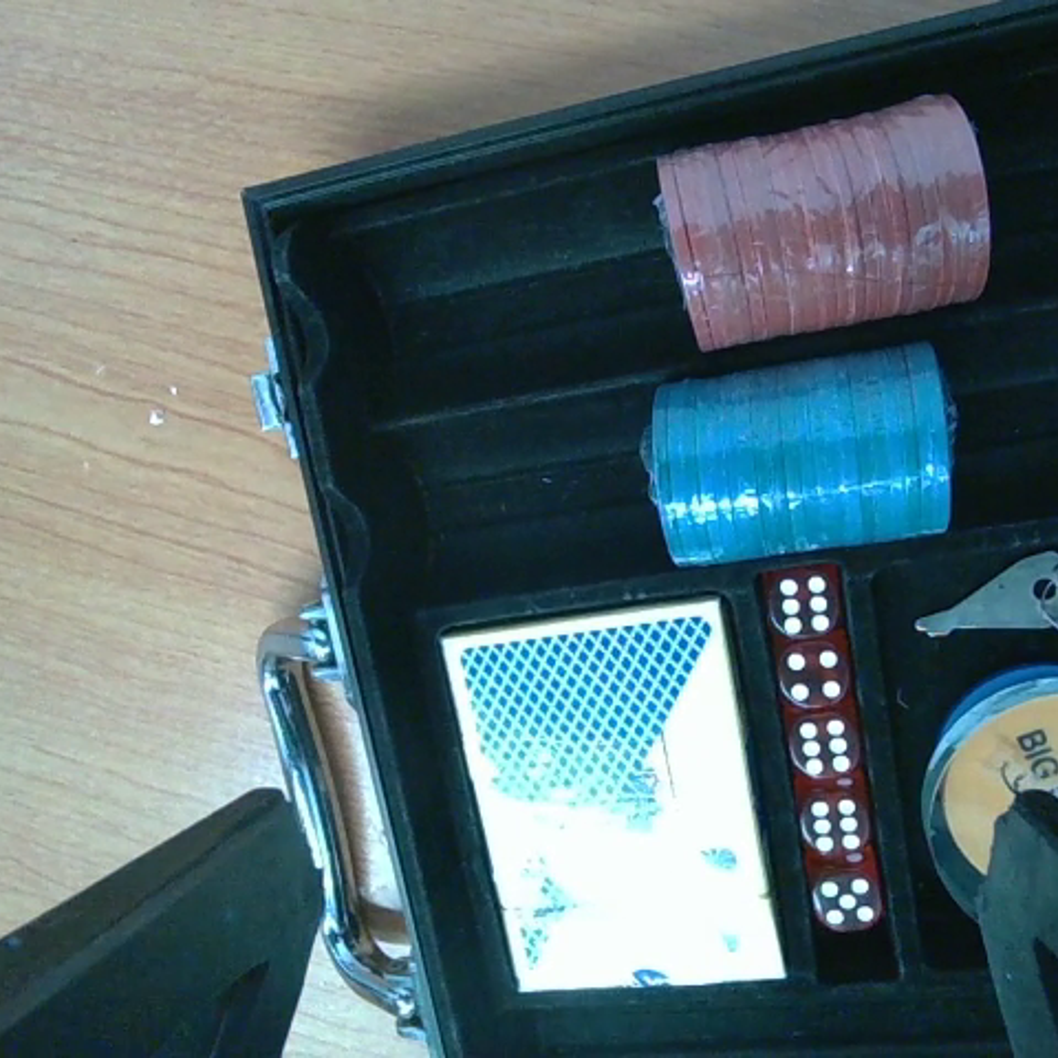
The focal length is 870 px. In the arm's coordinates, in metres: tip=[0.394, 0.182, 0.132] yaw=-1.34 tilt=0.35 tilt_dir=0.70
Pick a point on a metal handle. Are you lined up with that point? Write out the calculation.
Metal handle: at (294, 649)
Going straight down, the gripper lands at: (719, 629)
Offset right in the picture ~ -0.109 m
Offset up in the picture ~ -0.014 m
Picture right, in the arm's axes = (cos(yaw), sin(yaw)) = (cos(-1.34), sin(-1.34)) = (0.229, -0.973)
Picture up, in the arm's axes = (-sin(yaw), cos(yaw)) = (0.973, 0.229)
Move = offset right * picture right + offset up * picture up = -0.109 * (0.229, -0.973) + (-0.014) * (0.973, 0.229) = (-0.039, 0.103) m
Target = tip + move = (0.394, 0.182) + (-0.039, 0.103) = (0.355, 0.285) m
Length of the move = sqrt((-0.039)**2 + 0.103**2) = 0.110 m
Lined up (within 0.02 m)? 0.110 >= 0.02, so no
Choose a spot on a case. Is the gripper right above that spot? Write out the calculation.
Case: at (474, 314)
Going straight down, the gripper lands at: (719, 629)
Offset right in the picture ~ -0.059 m
Offset up in the picture ~ 0.068 m
Picture right, in the arm's axes = (cos(yaw), sin(yaw)) = (cos(-1.34), sin(-1.34)) = (0.229, -0.973)
Picture up, in the arm's axes = (-sin(yaw), cos(yaw)) = (0.973, 0.229)
Move = offset right * picture right + offset up * picture up = -0.059 * (0.229, -0.973) + 0.068 * (0.973, 0.229) = (0.053, 0.073) m
Target = tip + move = (0.394, 0.182) + (0.053, 0.073) = (0.447, 0.255) m
Length of the move = sqrt(0.053**2 + 0.073**2) = 0.090 m
Lined up (within 0.02 m)? 0.090 >= 0.02, so no
